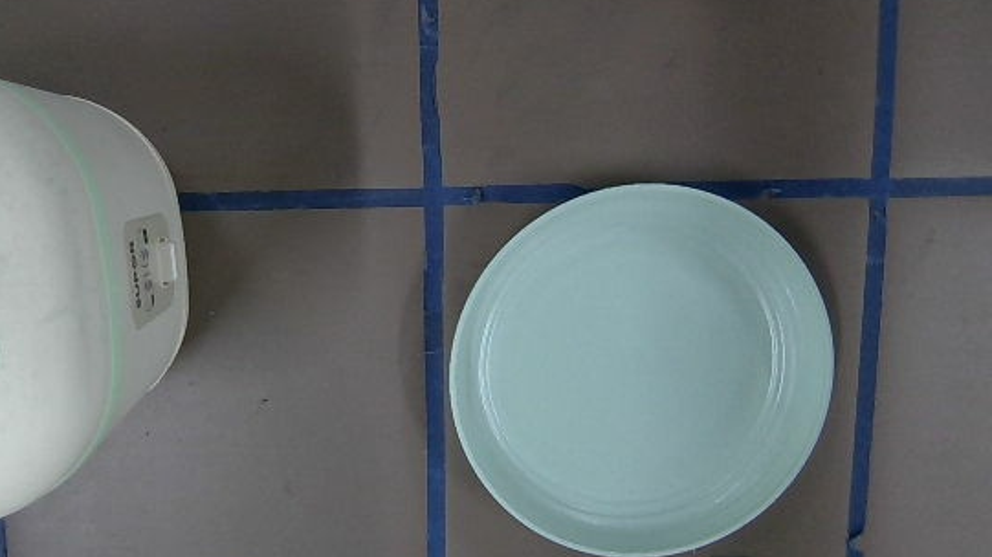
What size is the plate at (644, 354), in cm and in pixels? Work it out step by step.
True span ≈ 20.4 cm
Opposite edges: (450, 371), (831, 371)
Span in pixels = 831 − 450 = 381 px
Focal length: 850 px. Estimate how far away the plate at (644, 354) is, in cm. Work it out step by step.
Depth = focal length × true span / span in pixels = 850 × 20.4 / 381 = 45.5 cm
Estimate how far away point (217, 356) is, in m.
0.462
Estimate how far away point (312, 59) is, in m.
0.439
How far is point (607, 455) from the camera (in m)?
0.466
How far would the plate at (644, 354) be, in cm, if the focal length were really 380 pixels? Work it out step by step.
Depth = focal length × true span / span in pixels = 380 × 20.4 / 381 = 20.3 cm
